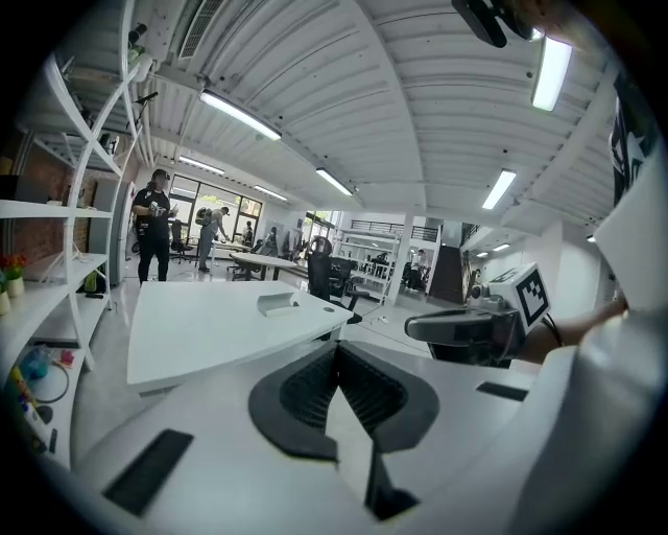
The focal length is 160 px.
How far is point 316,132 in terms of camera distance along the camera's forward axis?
6.763ft

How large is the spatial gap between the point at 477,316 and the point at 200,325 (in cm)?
60.5

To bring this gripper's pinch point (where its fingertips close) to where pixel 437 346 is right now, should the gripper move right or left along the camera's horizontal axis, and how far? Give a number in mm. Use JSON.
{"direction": "right", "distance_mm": 126}

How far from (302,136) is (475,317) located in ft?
10.275

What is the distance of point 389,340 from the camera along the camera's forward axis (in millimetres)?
2125

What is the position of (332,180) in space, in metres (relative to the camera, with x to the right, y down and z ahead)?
(-0.052, -1.752, 3.004)

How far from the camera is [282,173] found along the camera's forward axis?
12.108ft

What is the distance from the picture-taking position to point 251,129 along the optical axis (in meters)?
2.012

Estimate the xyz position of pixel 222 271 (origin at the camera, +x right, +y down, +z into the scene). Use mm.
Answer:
(-2949, 148, 3644)

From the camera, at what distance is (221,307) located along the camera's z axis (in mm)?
496

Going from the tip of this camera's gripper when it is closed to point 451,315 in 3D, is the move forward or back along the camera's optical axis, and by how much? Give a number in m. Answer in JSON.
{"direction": "forward", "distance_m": 0.097}

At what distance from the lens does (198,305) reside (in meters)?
0.452

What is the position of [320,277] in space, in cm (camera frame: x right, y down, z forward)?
(-12.4, 10.5, 138.3)

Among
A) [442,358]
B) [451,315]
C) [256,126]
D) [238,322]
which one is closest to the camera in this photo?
[442,358]

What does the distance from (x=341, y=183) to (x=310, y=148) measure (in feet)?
3.115

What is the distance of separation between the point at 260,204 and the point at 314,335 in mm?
5780

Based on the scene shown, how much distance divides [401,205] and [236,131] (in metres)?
4.256

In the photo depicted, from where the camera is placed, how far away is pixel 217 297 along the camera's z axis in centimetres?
56.5

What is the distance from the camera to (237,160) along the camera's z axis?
308.1 cm

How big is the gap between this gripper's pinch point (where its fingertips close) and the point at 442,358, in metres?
0.169

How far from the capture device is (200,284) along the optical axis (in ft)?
2.059

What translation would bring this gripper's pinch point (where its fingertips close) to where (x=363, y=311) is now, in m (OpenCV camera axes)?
(0.575, 0.888, 2.988)

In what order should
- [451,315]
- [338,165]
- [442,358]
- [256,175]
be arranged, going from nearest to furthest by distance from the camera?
[442,358], [451,315], [338,165], [256,175]

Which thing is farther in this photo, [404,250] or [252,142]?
[404,250]

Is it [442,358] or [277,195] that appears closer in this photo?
[442,358]

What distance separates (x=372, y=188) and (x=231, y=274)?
4.190 m

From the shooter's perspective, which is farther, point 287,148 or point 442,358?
point 287,148
